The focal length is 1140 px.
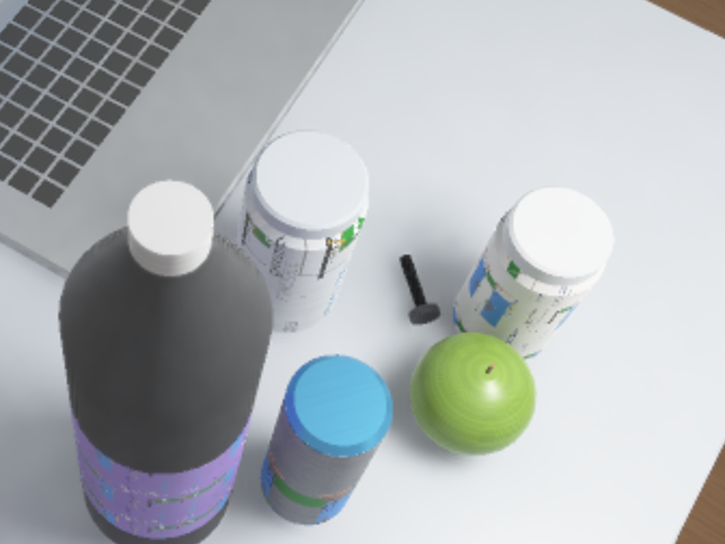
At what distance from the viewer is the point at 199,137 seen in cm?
76.6

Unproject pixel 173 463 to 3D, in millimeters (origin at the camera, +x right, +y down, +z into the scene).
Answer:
(-82, 84, 497)

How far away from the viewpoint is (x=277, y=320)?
2.303 feet

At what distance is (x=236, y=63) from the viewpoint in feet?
2.621

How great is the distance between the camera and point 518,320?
681 millimetres

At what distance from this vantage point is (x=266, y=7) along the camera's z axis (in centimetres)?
82.6

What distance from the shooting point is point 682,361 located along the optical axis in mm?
763

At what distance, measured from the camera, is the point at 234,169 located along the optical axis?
0.759m

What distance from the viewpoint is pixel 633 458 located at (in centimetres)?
72.6

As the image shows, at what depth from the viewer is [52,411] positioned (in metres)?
0.672
